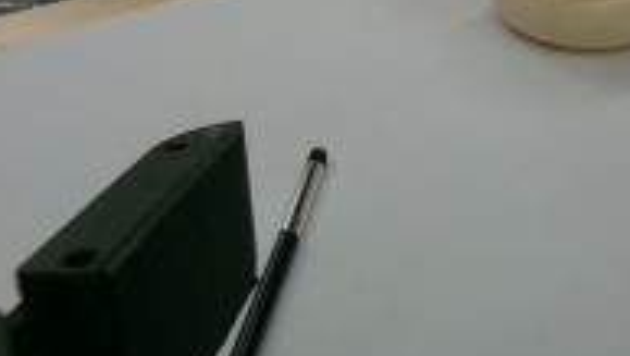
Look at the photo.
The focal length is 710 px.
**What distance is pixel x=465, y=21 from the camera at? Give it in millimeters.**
387

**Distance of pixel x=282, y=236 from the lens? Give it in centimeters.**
26.2

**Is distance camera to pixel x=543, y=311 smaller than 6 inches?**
no

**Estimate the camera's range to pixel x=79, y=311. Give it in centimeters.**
7.2

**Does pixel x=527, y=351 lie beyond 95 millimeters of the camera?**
yes

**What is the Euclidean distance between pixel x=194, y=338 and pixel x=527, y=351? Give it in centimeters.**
15.1

